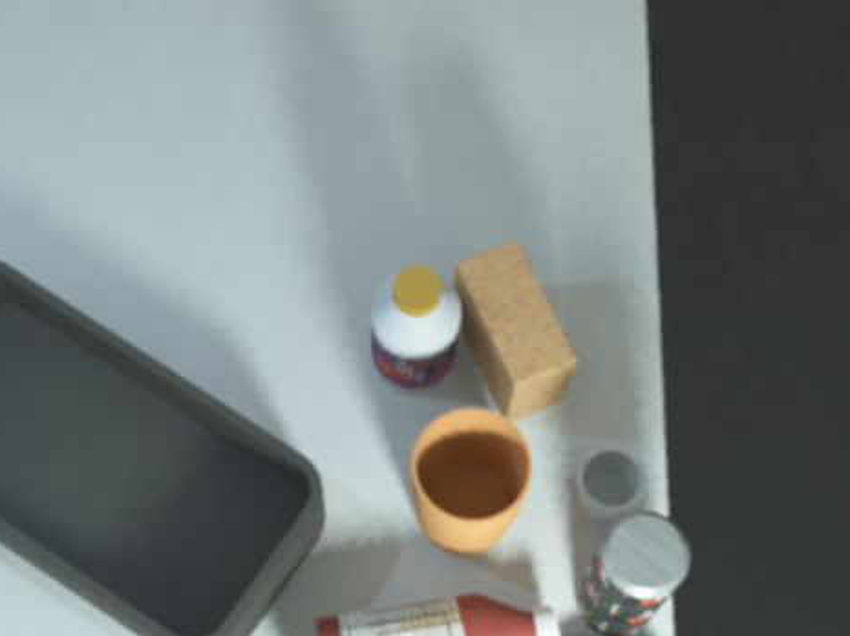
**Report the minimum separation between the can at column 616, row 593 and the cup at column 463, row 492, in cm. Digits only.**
5

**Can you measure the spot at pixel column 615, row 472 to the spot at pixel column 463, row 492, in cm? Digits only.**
10

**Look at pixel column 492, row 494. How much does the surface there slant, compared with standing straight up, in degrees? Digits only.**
89

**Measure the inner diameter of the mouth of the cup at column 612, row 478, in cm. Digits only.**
4

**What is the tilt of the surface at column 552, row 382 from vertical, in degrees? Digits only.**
0

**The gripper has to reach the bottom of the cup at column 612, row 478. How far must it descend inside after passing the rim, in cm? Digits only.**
3

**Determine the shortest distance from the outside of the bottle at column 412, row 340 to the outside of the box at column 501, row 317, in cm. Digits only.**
1

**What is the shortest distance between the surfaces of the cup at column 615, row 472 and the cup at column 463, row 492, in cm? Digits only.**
4

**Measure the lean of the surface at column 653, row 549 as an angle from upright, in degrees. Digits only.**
90

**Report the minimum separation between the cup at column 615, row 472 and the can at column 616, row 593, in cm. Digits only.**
2

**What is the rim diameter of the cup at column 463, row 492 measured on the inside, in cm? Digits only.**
7

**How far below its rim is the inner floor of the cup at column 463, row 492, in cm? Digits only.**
10

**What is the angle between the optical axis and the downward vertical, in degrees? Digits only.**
22

